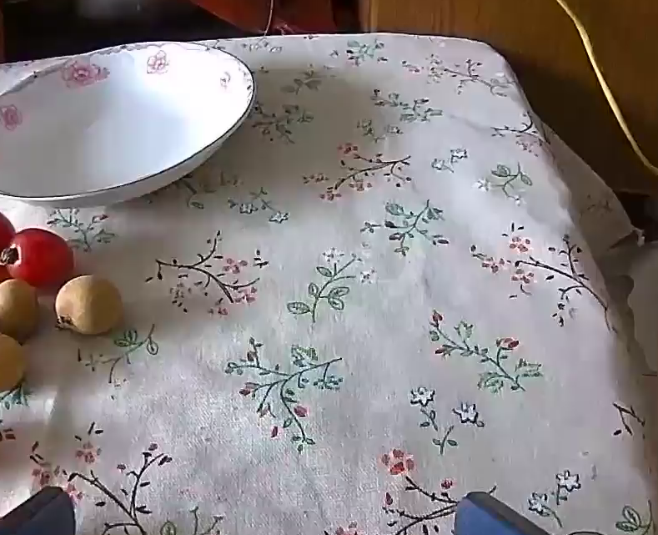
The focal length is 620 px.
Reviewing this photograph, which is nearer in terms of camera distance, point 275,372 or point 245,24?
point 275,372

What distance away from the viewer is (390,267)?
29.5 cm

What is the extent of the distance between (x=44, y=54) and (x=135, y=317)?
41.7 centimetres

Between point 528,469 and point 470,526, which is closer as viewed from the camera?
point 470,526

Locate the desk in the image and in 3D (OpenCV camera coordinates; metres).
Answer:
[340,357], at (0.005, 0.037, 0.258)

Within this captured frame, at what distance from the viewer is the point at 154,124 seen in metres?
0.387

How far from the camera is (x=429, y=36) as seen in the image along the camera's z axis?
0.484m

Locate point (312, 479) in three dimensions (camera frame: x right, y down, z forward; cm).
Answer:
(-0.5, 7.6, 21.6)

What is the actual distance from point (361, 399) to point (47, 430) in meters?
0.129

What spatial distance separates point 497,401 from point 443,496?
47 mm

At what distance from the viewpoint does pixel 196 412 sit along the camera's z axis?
23.8 centimetres

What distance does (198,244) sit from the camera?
311 millimetres

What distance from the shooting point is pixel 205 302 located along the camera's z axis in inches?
11.14

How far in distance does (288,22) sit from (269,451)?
0.466m

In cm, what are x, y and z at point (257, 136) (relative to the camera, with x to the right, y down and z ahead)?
(-4.3, -8.2, 38.2)

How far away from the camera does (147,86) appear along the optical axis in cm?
41.2

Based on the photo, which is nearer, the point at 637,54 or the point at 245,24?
the point at 637,54

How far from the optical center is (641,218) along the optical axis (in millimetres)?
701
